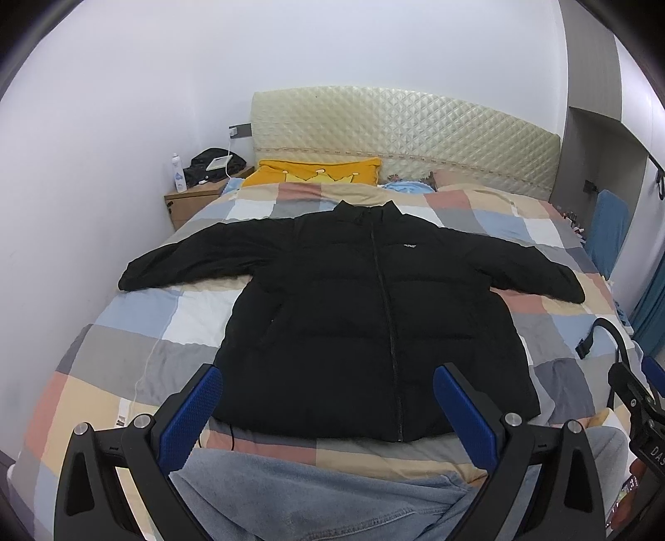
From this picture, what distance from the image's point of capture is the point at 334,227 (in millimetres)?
719

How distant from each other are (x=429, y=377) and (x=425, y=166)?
3.776ft

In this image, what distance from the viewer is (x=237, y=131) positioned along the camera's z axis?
128.8 centimetres

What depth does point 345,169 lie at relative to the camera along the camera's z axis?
1074 millimetres

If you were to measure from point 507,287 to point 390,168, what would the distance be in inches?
35.01

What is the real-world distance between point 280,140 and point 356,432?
1.364 metres

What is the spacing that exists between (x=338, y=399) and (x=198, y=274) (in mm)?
471

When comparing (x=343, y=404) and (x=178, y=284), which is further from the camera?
(x=178, y=284)

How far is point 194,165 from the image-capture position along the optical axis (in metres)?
1.301

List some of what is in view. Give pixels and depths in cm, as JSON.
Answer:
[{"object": "checked quilt", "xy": [158, 316], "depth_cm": 50.7}, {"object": "black puffer jacket", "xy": [353, 300], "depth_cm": 49.0}, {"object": "yellow pillow", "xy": [316, 171], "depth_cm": 109.3}, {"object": "nightstand", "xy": [195, 200], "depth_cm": 116.7}]

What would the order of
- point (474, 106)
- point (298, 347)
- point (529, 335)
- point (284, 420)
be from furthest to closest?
point (474, 106) → point (529, 335) → point (298, 347) → point (284, 420)

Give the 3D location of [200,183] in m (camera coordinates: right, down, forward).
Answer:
(-0.732, -0.606, 1.219)

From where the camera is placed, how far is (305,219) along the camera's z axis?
745mm

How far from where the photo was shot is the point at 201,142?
1.350 meters

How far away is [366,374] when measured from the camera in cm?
36.4

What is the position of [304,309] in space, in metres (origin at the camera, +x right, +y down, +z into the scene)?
(-0.048, 0.035, 0.477)

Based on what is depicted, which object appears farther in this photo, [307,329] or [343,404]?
[307,329]

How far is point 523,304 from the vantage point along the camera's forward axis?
20.86 inches
